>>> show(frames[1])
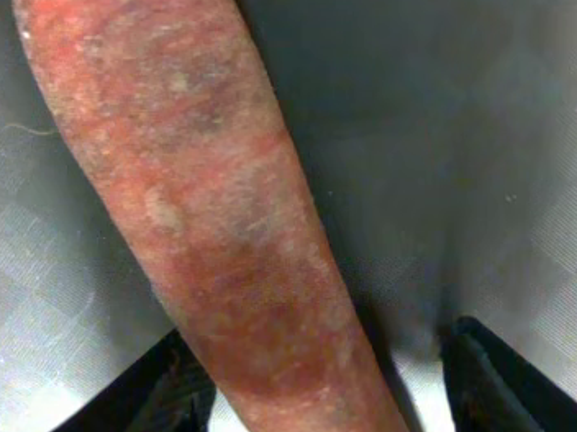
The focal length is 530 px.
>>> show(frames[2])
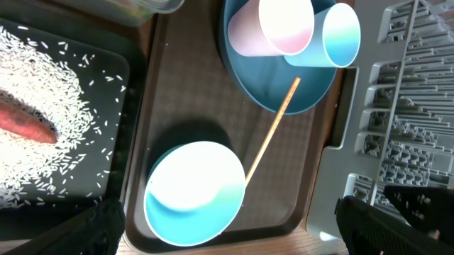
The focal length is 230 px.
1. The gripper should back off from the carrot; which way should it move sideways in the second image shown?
Right
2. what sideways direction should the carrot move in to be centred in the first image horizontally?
Right
